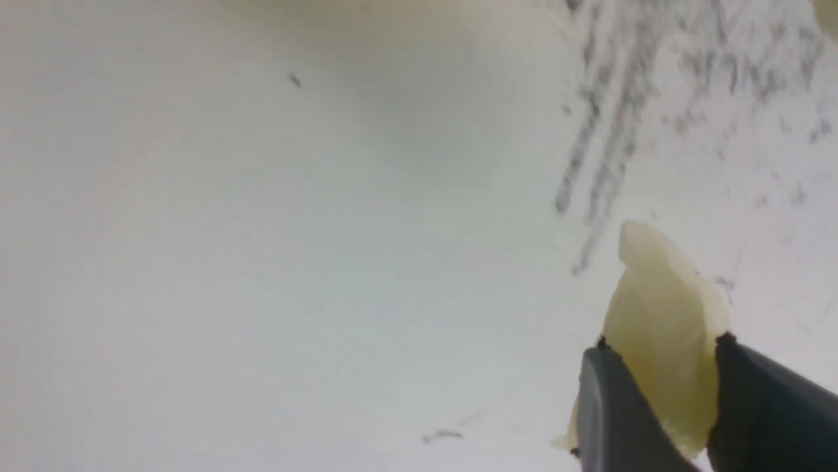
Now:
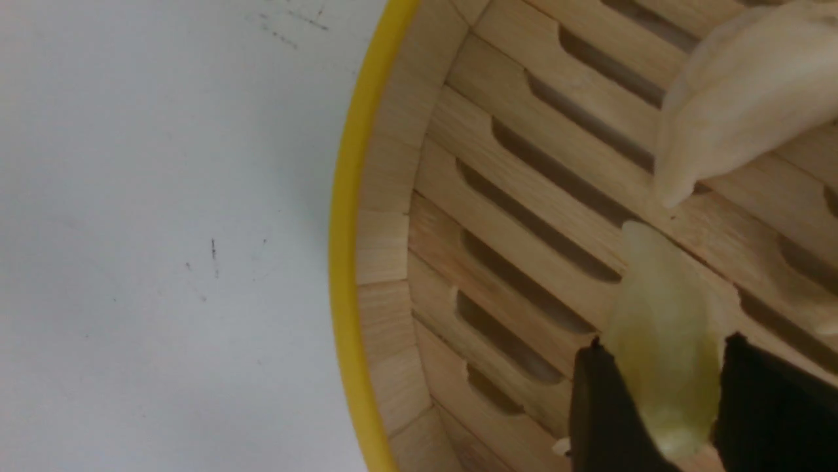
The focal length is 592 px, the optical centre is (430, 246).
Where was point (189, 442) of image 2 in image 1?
out of view
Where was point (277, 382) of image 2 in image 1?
out of view
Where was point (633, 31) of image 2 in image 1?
out of view
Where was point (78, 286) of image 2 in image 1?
out of view
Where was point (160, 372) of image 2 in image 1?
out of view
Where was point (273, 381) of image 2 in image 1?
out of view
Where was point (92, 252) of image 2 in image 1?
out of view
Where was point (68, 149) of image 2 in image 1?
out of view
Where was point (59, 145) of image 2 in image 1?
out of view
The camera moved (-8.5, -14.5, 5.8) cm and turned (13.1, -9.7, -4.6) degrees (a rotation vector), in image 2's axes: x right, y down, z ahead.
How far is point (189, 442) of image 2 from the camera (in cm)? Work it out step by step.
In image 1: out of view, so can't triangulate
Depth by eye ≈ 24.1 cm
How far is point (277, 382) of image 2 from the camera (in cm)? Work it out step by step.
In image 1: out of view, so can't triangulate
Depth by eye ≈ 22.6 cm
